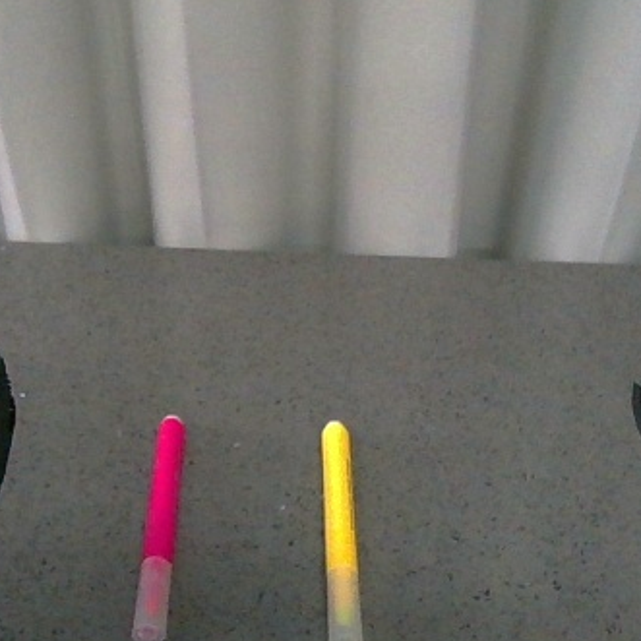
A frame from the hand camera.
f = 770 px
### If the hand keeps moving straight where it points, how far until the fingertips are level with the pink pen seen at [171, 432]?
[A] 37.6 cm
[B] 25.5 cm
[B]

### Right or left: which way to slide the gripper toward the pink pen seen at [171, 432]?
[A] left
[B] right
[A]

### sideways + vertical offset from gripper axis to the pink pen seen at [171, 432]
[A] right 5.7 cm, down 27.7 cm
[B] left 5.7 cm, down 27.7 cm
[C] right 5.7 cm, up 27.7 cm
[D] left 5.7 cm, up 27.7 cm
[B]

